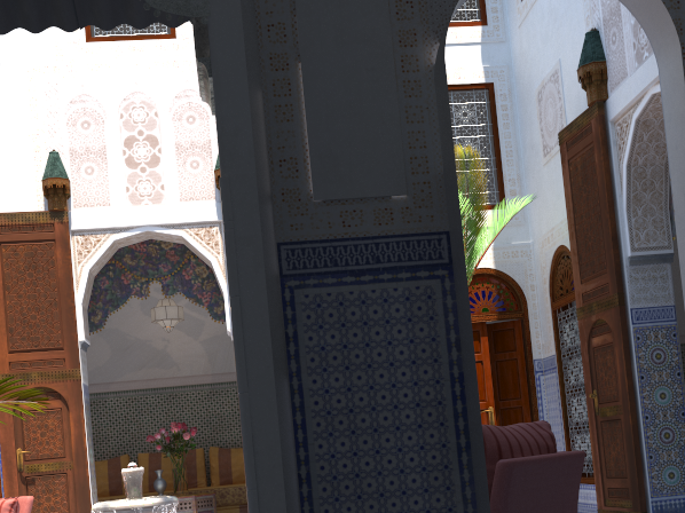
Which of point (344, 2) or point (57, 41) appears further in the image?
point (57, 41)

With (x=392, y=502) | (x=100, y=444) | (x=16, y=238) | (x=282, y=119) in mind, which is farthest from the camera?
(x=100, y=444)

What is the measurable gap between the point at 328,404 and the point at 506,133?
547 cm

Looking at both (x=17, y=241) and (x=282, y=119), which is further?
(x=17, y=241)

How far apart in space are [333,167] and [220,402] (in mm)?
6956

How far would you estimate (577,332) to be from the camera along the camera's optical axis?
6.77m

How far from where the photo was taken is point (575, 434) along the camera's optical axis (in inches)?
271

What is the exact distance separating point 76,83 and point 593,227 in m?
3.87

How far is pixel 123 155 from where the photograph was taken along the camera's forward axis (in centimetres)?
747

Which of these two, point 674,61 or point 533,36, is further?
point 533,36

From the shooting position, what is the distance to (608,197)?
590 cm

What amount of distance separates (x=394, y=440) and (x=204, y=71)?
3.46ft

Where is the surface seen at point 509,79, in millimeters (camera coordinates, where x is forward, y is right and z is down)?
(7891, 1271, -1325)

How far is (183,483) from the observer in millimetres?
7927

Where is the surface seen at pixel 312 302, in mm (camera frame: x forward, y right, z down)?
(2703, -81, 126)

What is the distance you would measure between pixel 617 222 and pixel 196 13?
391 cm

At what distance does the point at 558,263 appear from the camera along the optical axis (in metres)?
7.11

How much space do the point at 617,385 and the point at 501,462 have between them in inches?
111

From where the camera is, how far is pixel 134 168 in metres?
7.46

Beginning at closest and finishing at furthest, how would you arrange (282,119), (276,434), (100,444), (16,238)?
(276,434) < (282,119) < (16,238) < (100,444)

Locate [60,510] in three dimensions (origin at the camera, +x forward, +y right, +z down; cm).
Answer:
(684, -197, 176)

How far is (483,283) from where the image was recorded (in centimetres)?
757

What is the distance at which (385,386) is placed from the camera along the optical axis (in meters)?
2.68
